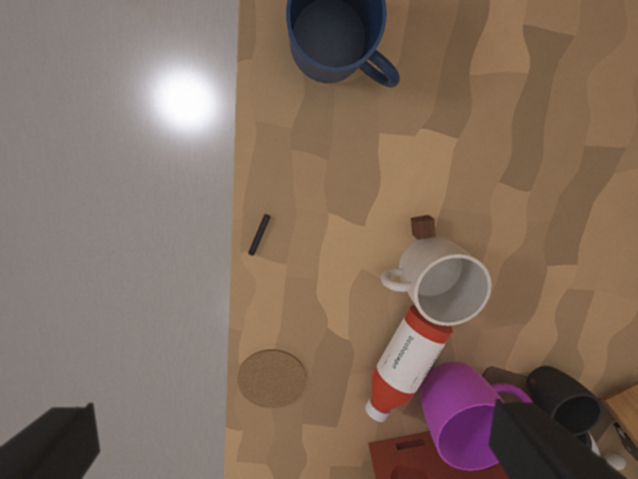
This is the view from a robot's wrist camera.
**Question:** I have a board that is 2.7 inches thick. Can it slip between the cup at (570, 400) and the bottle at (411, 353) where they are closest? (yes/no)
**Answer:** Yes.

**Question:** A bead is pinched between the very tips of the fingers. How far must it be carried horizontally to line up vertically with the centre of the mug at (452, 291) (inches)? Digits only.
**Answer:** 7.4

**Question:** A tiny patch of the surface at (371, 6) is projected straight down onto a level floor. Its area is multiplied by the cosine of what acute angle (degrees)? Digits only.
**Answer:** 90

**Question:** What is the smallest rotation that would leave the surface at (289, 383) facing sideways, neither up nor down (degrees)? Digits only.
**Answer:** 90

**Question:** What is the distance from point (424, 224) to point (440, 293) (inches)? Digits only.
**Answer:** 4.0

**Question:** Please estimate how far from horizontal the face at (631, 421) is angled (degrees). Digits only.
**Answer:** 43

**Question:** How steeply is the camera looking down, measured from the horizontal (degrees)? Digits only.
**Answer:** 72

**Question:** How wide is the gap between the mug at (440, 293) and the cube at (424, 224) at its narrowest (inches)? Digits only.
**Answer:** 0.2

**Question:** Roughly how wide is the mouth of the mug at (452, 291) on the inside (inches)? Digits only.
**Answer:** 3.0

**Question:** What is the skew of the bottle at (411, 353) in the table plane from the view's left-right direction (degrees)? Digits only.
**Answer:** 66

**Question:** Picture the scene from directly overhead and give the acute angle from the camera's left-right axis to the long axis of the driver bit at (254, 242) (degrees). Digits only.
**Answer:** 65

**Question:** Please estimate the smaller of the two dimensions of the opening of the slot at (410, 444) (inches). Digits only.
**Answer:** 0.4

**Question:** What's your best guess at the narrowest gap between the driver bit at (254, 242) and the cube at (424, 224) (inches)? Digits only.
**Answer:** 6.5

